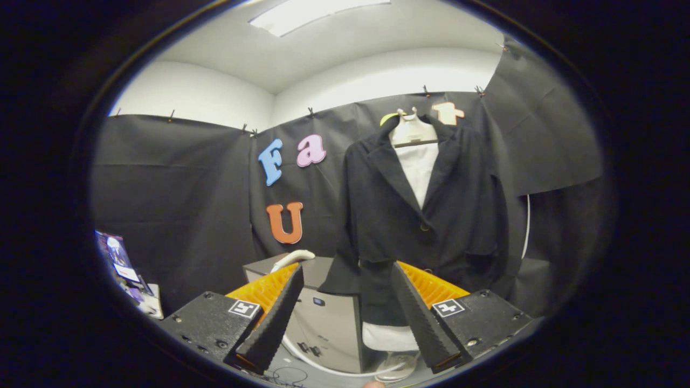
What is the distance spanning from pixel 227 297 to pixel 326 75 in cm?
186.9

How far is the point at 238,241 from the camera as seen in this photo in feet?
3.058

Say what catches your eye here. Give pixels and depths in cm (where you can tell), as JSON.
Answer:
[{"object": "black jacket", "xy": [426, 215], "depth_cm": 35.2}, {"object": "white mannequin torso", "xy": [415, 156], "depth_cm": 40.3}, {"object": "white steamer handle", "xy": [294, 257], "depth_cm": 68.3}, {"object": "white cord", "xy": [528, 226]}, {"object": "white hose", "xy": [319, 367]}]

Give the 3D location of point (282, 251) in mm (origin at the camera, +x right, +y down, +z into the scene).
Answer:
(-448, 420, 1037)

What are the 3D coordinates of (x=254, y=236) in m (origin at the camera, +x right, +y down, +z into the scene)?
(-0.675, 0.325, 1.063)

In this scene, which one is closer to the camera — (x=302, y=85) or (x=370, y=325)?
(x=370, y=325)

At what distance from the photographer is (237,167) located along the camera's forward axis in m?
1.032

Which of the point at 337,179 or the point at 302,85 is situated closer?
the point at 337,179

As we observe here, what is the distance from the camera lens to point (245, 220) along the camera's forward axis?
3.350 ft

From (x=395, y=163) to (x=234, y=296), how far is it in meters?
0.412

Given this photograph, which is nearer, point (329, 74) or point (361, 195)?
point (361, 195)

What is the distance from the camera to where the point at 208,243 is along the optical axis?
29.01 inches

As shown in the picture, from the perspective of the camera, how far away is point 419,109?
2.760ft

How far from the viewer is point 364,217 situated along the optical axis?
1.373ft

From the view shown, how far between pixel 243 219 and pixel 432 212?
44.48 inches

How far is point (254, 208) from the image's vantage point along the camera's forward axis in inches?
41.98

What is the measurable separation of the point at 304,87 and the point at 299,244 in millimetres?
1626

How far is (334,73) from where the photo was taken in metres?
1.235
